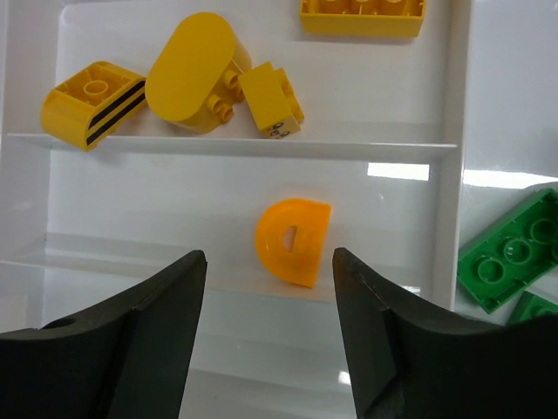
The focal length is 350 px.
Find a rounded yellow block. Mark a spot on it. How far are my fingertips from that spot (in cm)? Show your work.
Where the fingertips would meet: pixel (268, 256), depth: about 14.9 cm
Rounded yellow block: pixel (193, 91), depth: about 18.4 cm
Ahead = object depth - fingertip depth = 18.4 - 14.9 = 3.5 cm
Right of the fingertips: about -4.2 cm
Down from the fingertips: about -8.4 cm
Distance = sqrt(ahead^2 + right^2 + down^2) = sqrt(3.5^2 + (-4.2)^2 + (-8.4)^2) = 10.0 cm
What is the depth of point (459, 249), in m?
0.187
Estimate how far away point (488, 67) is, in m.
0.185
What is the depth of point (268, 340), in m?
0.209
